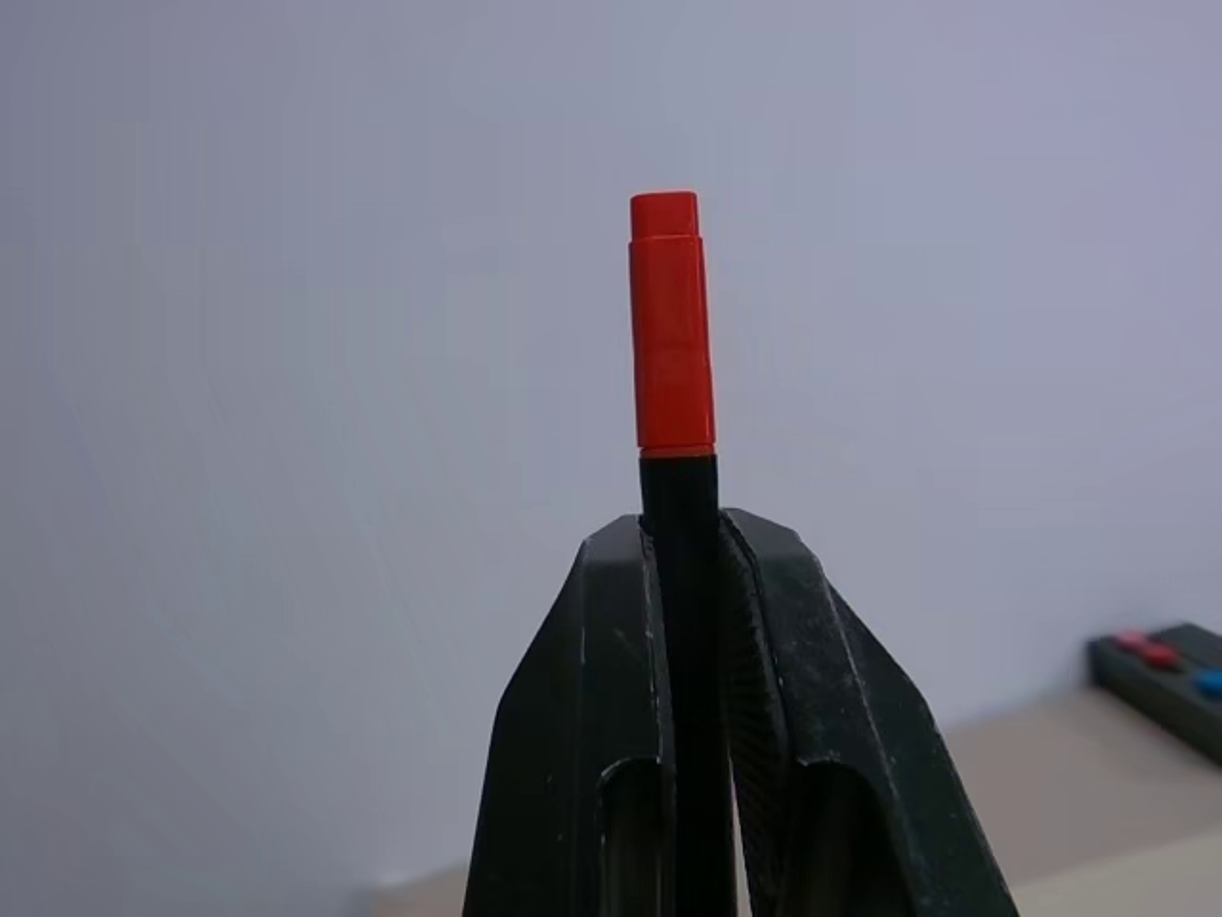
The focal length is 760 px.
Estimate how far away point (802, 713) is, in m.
0.06
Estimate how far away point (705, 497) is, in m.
0.10
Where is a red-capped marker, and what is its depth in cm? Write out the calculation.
Position in the image: (674, 323)
Endpoints: (664, 194), (677, 457)
Span in pixels = √((677 - 664)² + (457 - 194)²) = 263 px
Actual span ≈ 3.6 cm
Depth = focal length · actual span / span in pixels = 760 · 3.6 / 263 = 10.4 cm
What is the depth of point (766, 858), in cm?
6.6
